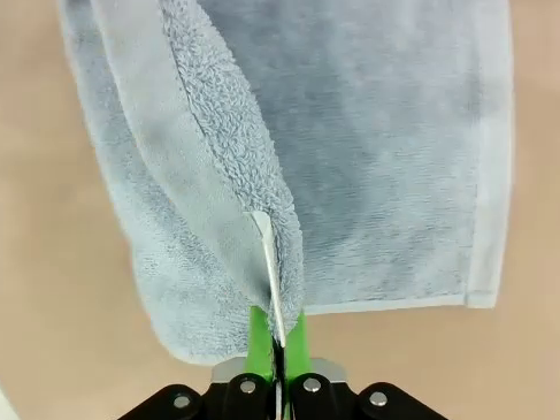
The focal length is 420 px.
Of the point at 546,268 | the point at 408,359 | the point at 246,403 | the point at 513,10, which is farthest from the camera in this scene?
the point at 408,359

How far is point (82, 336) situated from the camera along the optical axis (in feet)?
0.839

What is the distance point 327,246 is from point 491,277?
0.310 feet

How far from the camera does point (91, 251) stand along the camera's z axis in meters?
0.230

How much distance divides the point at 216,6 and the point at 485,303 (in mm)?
209

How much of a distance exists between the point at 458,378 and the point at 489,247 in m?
0.093

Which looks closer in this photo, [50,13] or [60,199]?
[50,13]

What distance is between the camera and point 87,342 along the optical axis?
0.844 feet

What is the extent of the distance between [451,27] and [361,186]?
8.8cm

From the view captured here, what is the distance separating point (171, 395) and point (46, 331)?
22.0 cm

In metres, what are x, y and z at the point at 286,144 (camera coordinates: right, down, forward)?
(0.003, -0.031, 0.195)

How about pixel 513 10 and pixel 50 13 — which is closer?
pixel 513 10

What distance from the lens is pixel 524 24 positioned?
161 mm

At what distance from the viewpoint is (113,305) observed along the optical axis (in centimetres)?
24.2

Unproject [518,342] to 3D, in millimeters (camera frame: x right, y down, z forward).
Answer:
(149, 80, 223)

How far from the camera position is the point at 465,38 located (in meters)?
0.169

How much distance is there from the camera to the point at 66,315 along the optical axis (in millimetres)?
251

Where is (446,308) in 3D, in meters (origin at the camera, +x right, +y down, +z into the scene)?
(0.094, 0.055, 0.219)

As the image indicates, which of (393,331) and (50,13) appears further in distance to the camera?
(393,331)

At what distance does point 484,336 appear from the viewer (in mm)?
223

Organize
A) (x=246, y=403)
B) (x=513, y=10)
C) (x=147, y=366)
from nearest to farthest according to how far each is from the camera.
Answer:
(x=246, y=403), (x=513, y=10), (x=147, y=366)

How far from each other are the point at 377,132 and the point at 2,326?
0.298 meters

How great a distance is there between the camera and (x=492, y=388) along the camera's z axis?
237 mm
